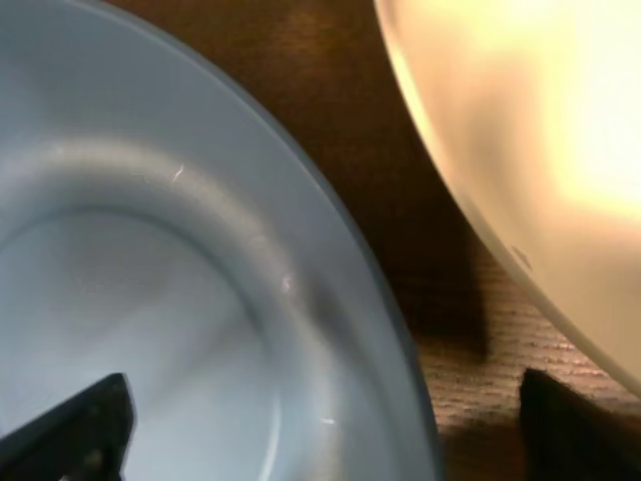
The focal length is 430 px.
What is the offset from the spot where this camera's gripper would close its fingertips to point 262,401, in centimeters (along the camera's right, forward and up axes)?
(-1.6, 3.1, -1.2)

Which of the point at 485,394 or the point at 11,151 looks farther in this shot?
the point at 11,151

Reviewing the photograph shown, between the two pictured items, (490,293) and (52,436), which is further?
(490,293)

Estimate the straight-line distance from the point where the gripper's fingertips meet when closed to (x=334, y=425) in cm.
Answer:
3.3

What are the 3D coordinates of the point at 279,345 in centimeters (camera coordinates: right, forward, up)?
(-1.2, 12.4, -3.0)

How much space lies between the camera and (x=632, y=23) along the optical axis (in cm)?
10.4

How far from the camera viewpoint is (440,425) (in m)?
0.12

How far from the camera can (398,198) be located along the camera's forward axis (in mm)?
117

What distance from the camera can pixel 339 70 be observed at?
0.390 feet

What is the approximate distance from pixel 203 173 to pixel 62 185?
4.9 cm

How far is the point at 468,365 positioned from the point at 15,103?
157mm

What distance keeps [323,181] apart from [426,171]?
28mm

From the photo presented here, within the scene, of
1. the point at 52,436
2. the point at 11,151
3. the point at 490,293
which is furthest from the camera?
the point at 11,151

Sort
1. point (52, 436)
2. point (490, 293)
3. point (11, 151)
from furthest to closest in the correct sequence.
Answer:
point (11, 151) > point (490, 293) > point (52, 436)

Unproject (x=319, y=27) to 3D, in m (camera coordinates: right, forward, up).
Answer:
(0.000, 0.120, 0.059)

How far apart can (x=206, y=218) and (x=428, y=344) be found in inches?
2.84

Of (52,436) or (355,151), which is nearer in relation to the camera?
(52,436)

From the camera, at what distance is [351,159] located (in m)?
0.12

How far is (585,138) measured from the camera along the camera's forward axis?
10.6 cm

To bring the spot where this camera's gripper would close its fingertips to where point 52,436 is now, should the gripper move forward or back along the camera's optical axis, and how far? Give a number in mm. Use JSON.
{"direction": "back", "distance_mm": 27}

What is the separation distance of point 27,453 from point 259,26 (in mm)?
113

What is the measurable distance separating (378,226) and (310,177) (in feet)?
0.08

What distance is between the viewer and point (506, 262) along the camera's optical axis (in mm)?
65

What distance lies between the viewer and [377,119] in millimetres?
117

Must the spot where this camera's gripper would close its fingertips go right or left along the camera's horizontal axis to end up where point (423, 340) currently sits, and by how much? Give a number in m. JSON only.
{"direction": "right", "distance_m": 0.029}

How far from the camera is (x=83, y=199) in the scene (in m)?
0.14

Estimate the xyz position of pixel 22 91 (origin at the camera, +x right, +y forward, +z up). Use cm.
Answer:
(-9.4, 13.4, 4.7)
